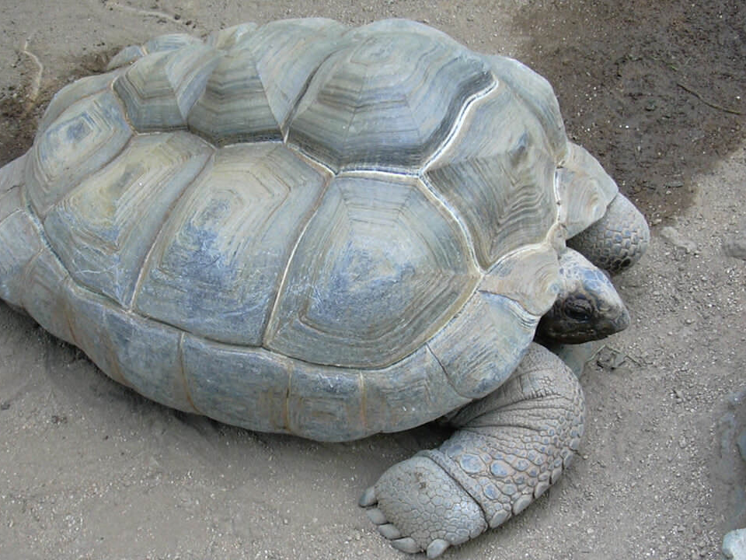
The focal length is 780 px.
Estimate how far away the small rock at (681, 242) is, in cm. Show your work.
Edge pixels: (661, 227), (696, 254)
True size ≈ 20.9 cm
Size in pixels = √((696 − 661)² + (254 − 227)²) = 44 px
Distance = focal length × true size ÷ size in pixels = 780 × 20.9 ÷ 44 = 370.5 cm
